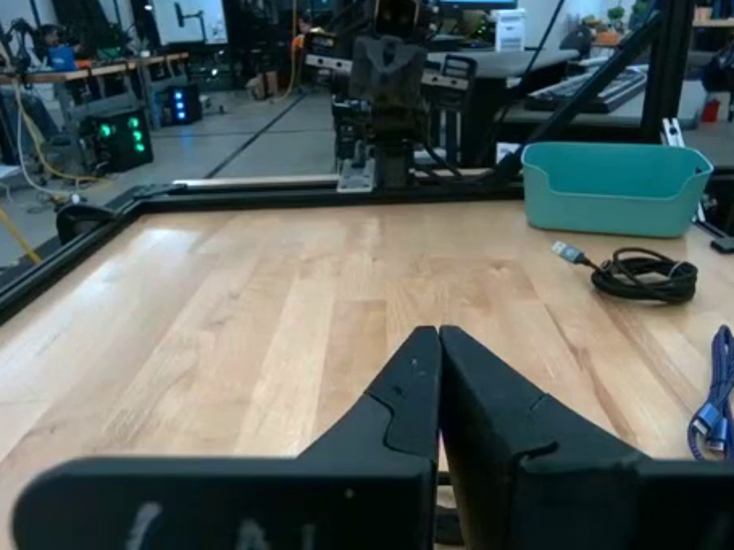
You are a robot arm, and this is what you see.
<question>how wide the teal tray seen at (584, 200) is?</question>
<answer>18.4 centimetres</answer>
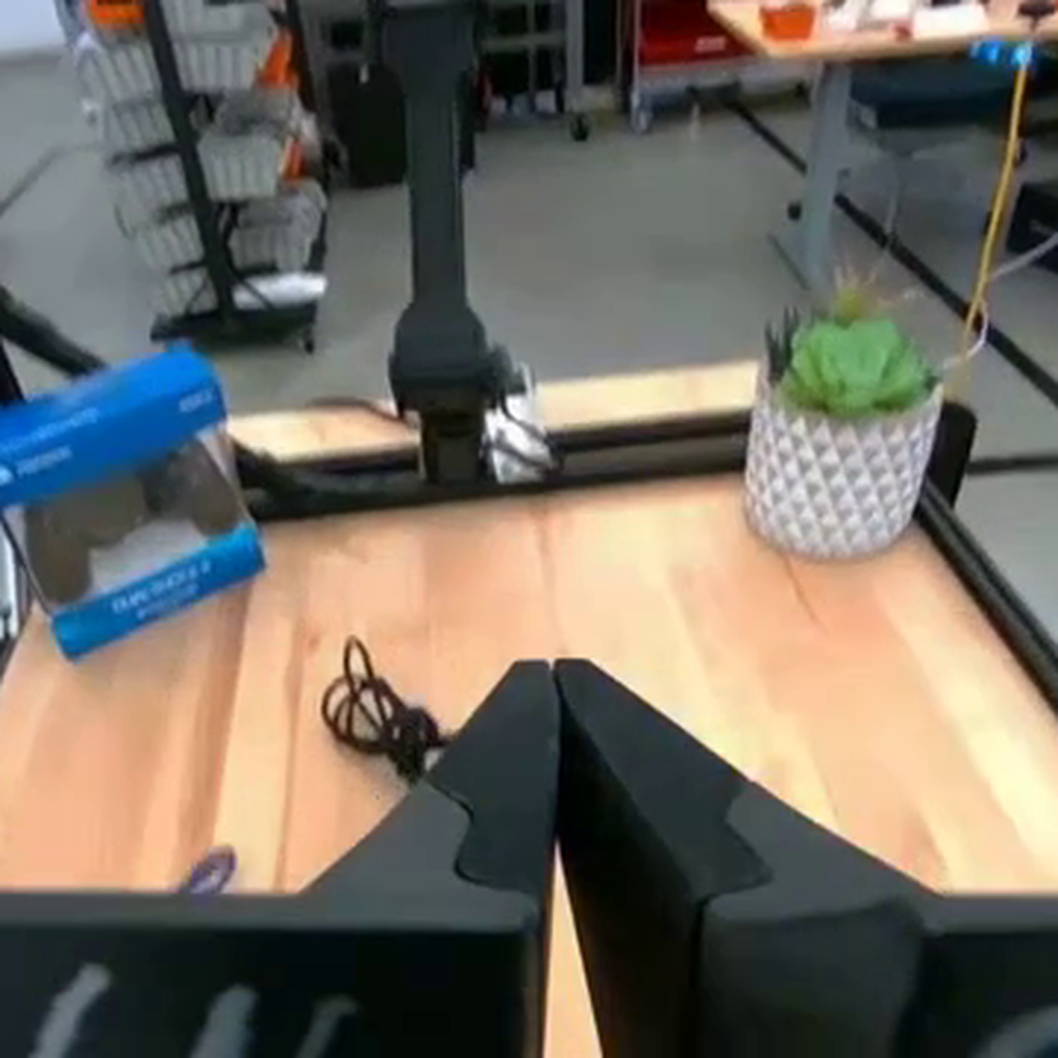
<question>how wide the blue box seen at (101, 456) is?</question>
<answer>15.6 centimetres</answer>
